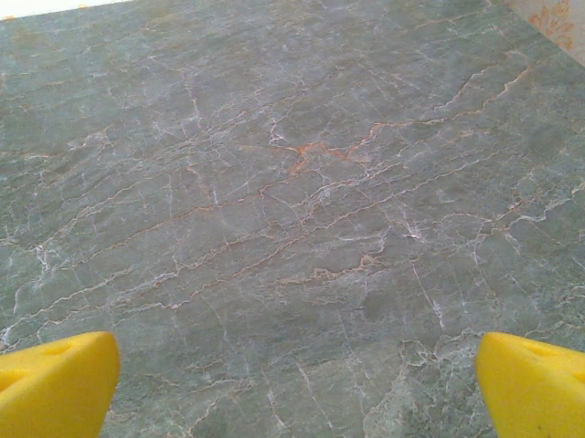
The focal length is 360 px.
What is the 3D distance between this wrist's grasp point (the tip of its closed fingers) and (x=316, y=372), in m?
0.056

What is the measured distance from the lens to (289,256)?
0.568 ft

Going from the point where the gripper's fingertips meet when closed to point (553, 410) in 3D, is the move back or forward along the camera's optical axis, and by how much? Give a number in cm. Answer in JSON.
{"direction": "back", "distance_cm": 2.6}

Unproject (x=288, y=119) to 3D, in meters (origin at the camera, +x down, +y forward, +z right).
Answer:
(-0.064, 0.235, -0.005)

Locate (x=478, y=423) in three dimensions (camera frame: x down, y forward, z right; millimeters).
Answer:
(75, 127, 66)

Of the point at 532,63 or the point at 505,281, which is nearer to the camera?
the point at 505,281

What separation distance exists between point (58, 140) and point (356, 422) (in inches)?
9.61

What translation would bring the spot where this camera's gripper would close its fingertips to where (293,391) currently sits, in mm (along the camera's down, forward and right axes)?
(33, 44, -1)

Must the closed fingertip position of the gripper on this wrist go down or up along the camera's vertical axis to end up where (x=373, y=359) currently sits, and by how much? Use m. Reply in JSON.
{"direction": "down", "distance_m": 0.022}

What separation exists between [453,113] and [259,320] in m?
0.177

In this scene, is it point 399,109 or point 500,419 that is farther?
point 399,109

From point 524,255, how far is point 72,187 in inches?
9.68

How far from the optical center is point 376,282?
0.162m

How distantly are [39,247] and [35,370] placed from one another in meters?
0.143

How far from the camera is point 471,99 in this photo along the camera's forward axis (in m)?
0.235

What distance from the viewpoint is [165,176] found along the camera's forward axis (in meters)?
0.210

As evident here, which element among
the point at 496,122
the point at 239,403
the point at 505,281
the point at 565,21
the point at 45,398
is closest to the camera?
the point at 45,398

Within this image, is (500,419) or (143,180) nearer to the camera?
(500,419)

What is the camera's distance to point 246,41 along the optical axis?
298 mm

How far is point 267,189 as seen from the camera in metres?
0.200

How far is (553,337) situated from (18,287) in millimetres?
241

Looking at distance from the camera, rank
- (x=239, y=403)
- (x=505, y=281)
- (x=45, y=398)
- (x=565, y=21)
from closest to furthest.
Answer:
(x=45, y=398), (x=239, y=403), (x=505, y=281), (x=565, y=21)

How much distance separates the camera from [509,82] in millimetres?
244

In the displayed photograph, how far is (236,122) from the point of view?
0.235 meters

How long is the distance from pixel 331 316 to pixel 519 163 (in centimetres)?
14.0

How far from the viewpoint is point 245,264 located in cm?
17.2

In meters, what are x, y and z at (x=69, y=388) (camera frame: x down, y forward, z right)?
(0.037, 0.075, -0.048)
